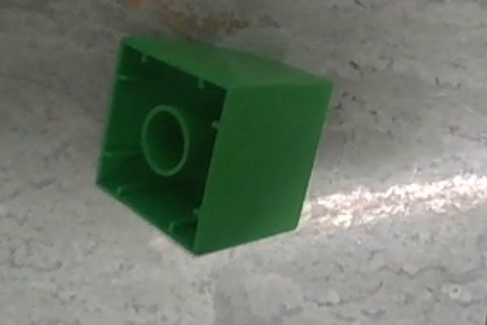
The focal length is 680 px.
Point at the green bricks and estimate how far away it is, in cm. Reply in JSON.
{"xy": [212, 141], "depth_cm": 12.3}
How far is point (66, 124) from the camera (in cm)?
14.5
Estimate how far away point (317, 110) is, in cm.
12.7
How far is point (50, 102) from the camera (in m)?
0.145
